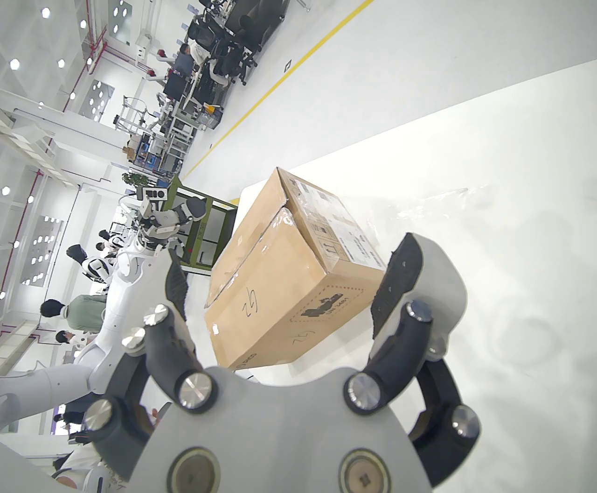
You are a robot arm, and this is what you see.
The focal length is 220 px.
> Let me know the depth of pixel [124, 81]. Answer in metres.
About 5.59 m from the camera.
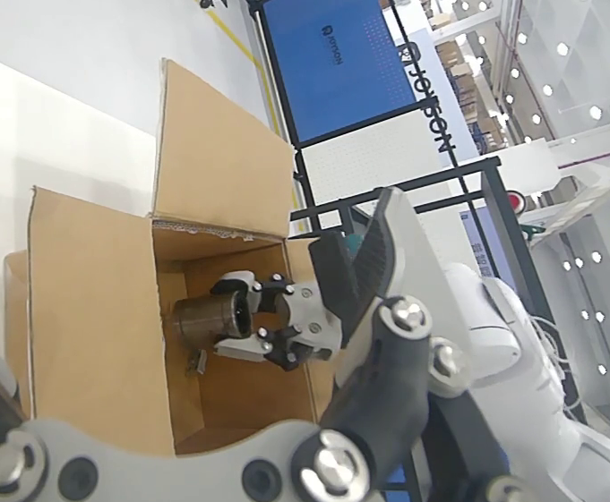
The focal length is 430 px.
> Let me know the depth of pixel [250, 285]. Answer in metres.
About 0.47 m from the camera.
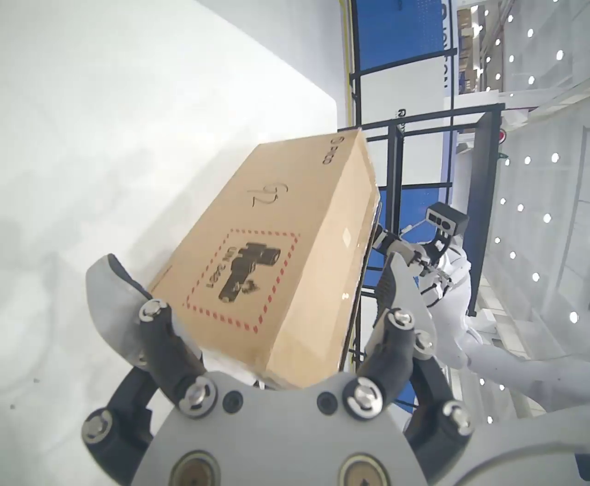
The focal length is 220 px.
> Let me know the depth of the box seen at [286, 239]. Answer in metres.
About 0.20 m from the camera.
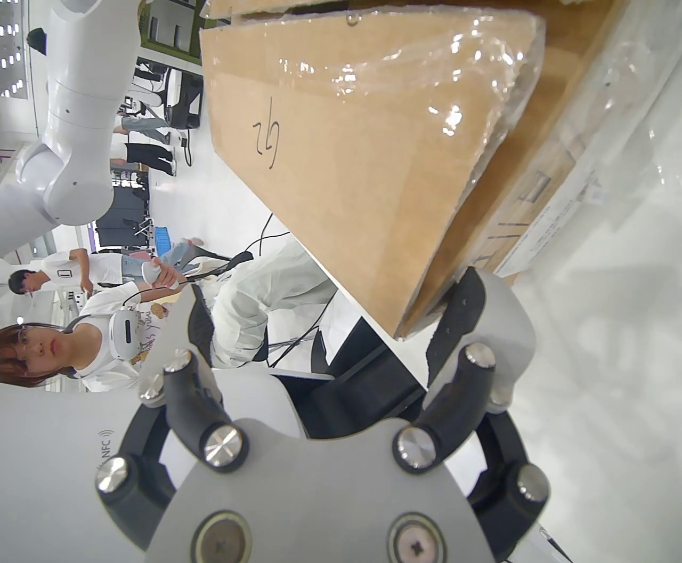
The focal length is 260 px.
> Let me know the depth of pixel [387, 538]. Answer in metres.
About 0.05 m from the camera.
